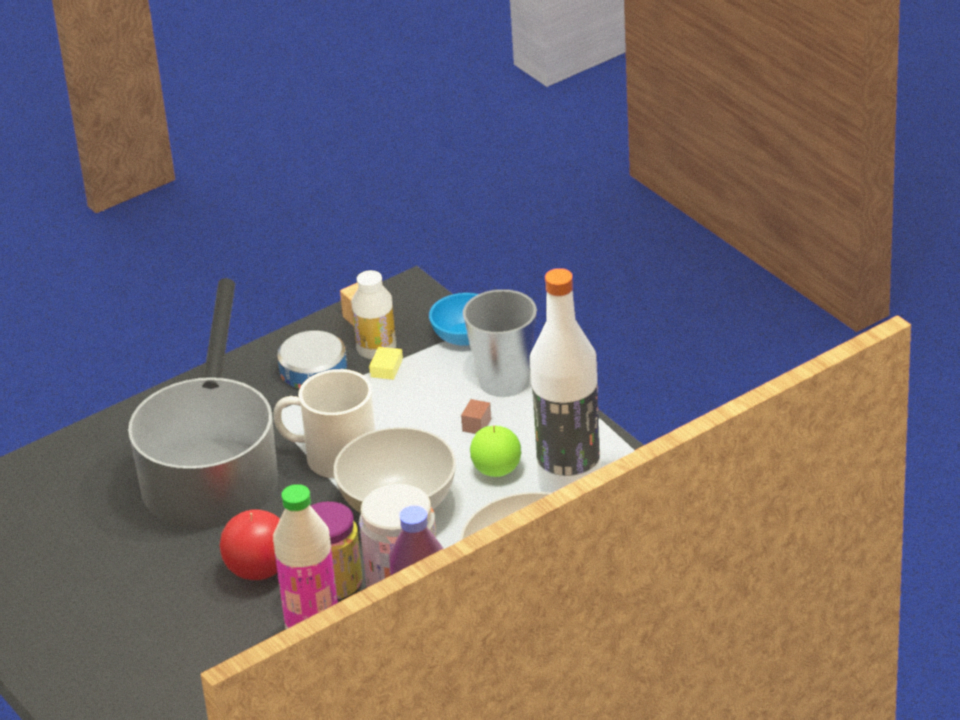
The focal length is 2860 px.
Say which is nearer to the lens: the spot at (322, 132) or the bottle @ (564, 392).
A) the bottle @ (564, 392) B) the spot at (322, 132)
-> A
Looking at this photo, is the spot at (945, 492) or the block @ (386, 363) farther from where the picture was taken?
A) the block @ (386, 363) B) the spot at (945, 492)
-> B
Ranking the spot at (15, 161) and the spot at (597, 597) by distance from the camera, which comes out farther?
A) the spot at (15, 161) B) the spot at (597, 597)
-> A
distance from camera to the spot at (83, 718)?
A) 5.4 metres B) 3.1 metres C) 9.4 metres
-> B
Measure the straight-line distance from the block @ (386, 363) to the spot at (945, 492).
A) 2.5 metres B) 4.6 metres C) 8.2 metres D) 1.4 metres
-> D
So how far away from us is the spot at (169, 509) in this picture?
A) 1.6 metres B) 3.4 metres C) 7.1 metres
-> B
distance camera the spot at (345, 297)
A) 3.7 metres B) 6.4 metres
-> A
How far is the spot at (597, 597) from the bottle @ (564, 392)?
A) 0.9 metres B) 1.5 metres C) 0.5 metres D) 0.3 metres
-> C
